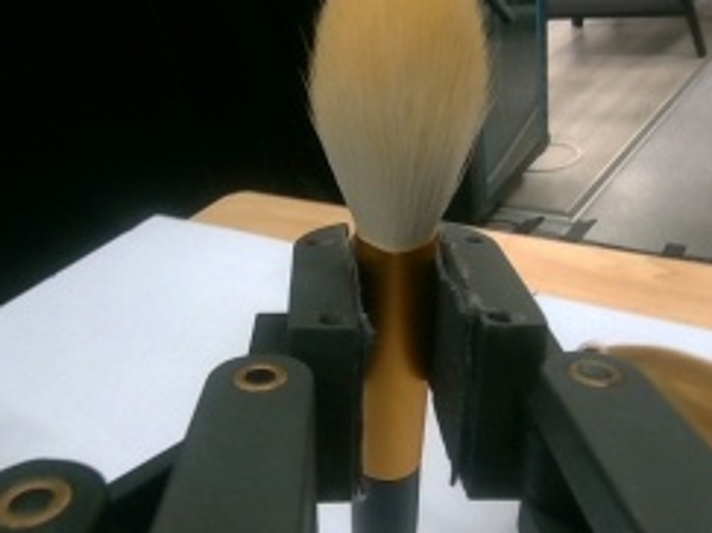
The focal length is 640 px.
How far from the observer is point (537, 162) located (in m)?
2.273

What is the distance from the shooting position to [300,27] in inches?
55.74

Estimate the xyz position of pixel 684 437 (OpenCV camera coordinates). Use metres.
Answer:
(0.033, 0.017, 0.063)

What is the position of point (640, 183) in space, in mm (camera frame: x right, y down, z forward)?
(884, -259, 2009)

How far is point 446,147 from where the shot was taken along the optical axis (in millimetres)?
85

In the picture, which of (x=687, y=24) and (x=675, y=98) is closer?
(x=675, y=98)

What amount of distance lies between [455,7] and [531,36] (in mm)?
2123

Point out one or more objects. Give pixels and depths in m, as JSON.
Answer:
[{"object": "makeup brush", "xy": [397, 136], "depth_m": 0.082}]

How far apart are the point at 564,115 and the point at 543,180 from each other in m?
0.613

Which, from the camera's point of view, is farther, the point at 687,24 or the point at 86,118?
the point at 687,24

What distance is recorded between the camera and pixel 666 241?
1713 millimetres

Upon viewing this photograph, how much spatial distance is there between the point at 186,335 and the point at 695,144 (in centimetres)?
217.6

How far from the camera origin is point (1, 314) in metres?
0.519

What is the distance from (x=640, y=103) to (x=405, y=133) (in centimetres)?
280.0

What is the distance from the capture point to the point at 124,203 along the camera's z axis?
1273mm

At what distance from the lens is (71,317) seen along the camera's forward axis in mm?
499

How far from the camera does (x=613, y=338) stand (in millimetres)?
372

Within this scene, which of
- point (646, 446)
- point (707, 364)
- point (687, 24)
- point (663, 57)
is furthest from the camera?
point (687, 24)
